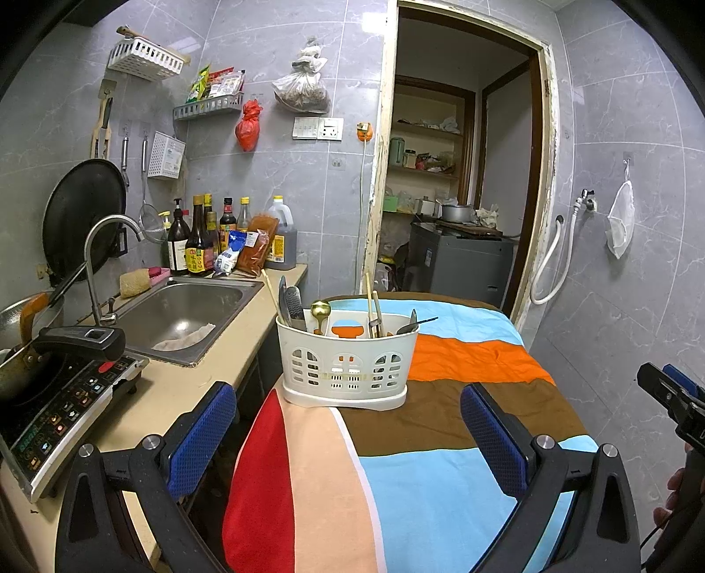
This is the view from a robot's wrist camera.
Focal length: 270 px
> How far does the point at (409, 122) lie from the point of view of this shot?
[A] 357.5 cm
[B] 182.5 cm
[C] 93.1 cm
B
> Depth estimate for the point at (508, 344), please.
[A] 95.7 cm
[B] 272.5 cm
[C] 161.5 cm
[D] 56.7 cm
D
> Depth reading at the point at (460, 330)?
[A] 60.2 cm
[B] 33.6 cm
A
